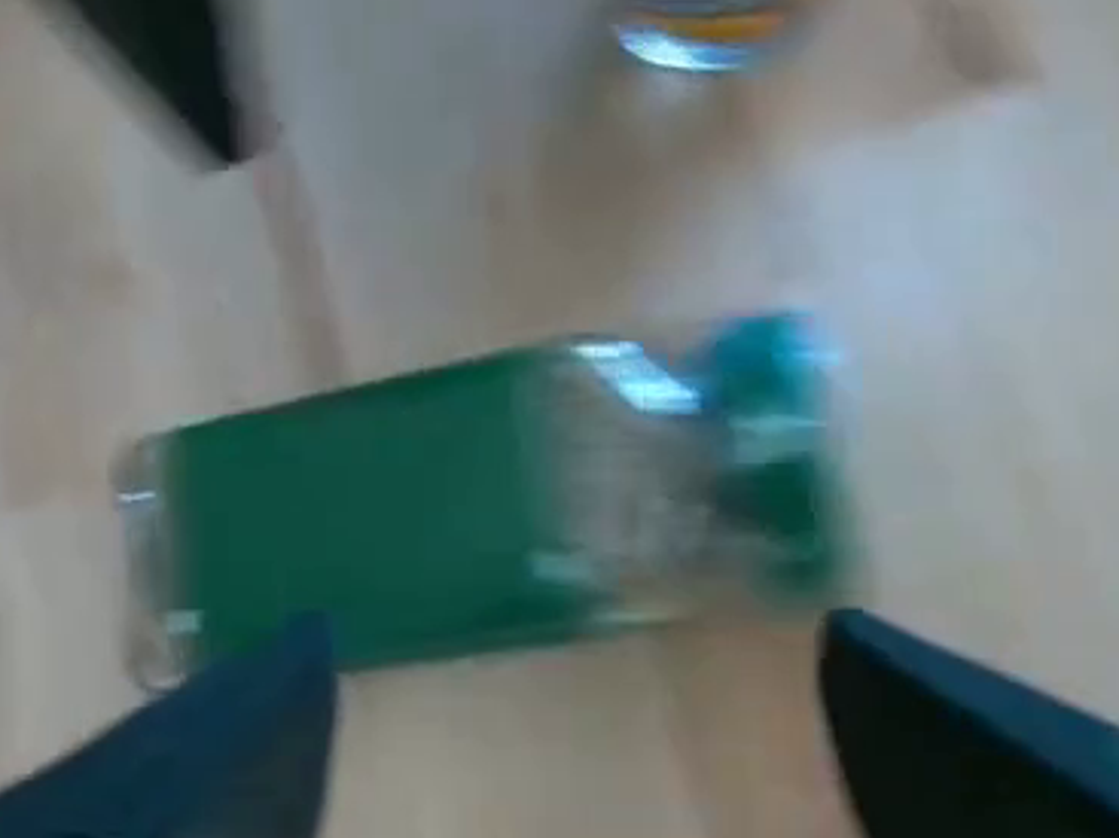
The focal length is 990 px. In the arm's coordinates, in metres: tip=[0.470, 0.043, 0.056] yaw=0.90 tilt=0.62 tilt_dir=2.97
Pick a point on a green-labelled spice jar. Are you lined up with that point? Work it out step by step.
Green-labelled spice jar: pixel (474, 540)
Going straight down, the gripper lands at: (672, 650)
Offset right in the image ~ -0.022 m
Offset up in the image ~ 0.016 m
Image right, in the arm's axes = (cos(yaw), sin(yaw)) = (cos(0.90), sin(0.90)) = (0.622, 0.783)
Image up, in the arm's axes = (-sin(yaw), cos(yaw)) = (-0.783, 0.622)
Move = offset right * image right + offset up * image up = -0.022 * (0.622, 0.783) + 0.016 * (-0.783, 0.622) = (-0.026, -0.007) m
Goal = tip + move = (0.470, 0.043) + (-0.026, -0.007) = (0.444, 0.036) m
Length of the move = sqrt((-0.026)**2 + (-0.007)**2) = 0.027 m
Lined up (within 0.02 m)? 0.027 >= 0.02, so no
